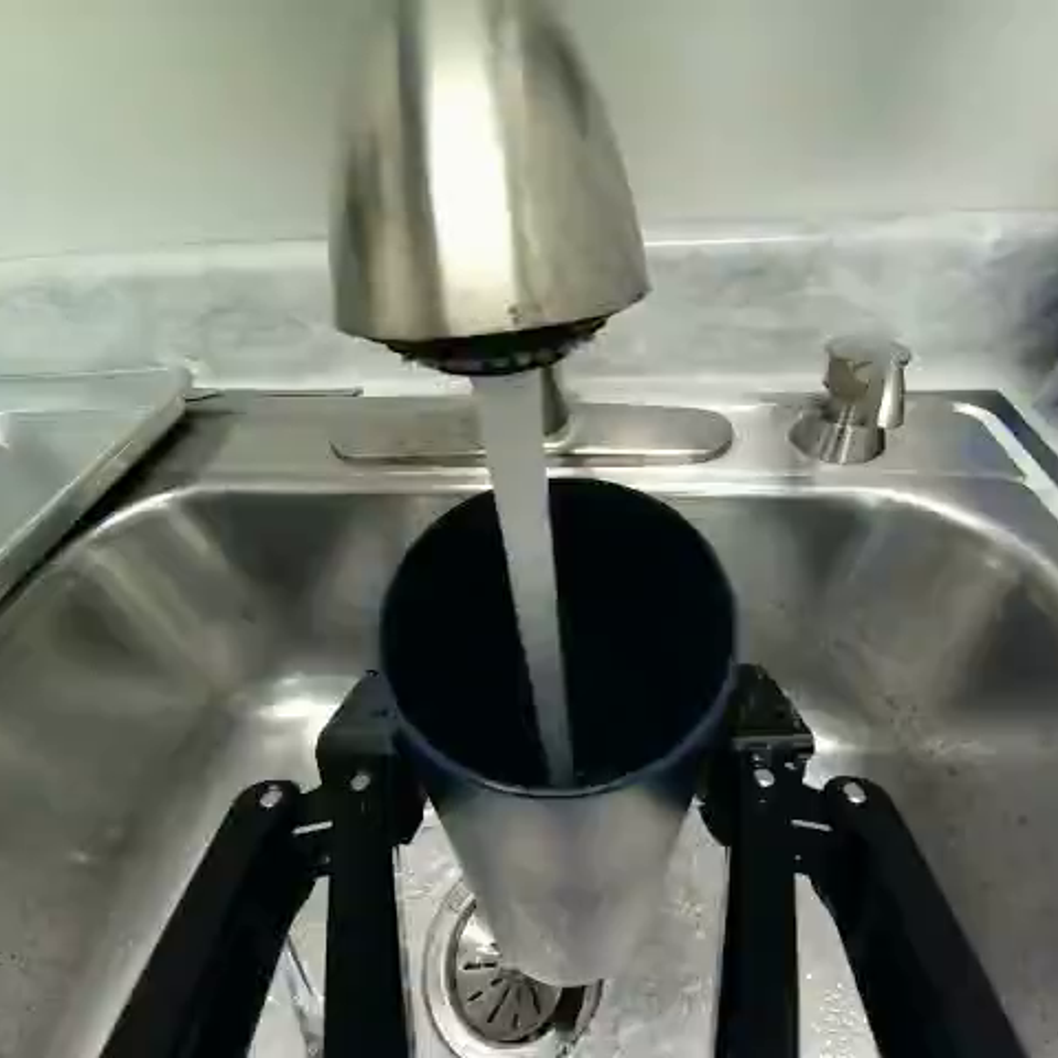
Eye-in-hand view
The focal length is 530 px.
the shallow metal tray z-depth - 35cm.
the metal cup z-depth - 11cm.
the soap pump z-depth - 29cm.
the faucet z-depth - 7cm.
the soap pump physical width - 4cm.
